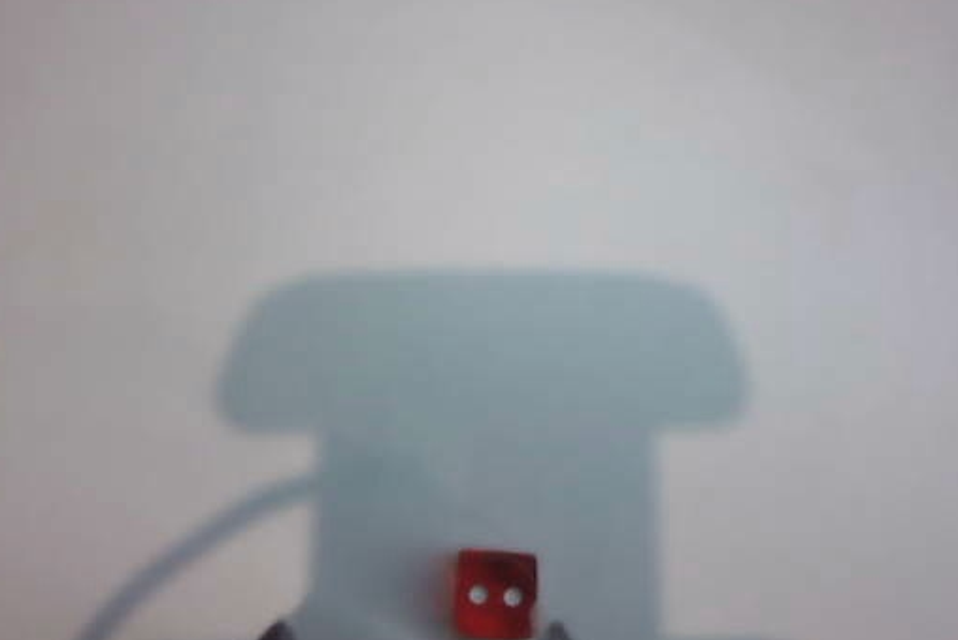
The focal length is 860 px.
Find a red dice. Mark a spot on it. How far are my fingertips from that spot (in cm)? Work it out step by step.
Where the fingertips would meet: pixel (419, 622), depth ≈ 9.6 cm
Red dice: pixel (495, 582), depth ≈ 12.8 cm
Forward = object depth − fingertip depth = 12.8 − 9.6 = 3.2 cm
Right of the fingertips ≈ 0.8 cm
Down from the fingertips ≈ 0.7 cm
Straight-line distance = √(forward² + right² + down²) = √(3.2² + 0.8² + 0.7²) = 3.4 cm
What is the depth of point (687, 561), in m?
0.14
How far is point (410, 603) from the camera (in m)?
0.14
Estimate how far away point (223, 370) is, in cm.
14.4
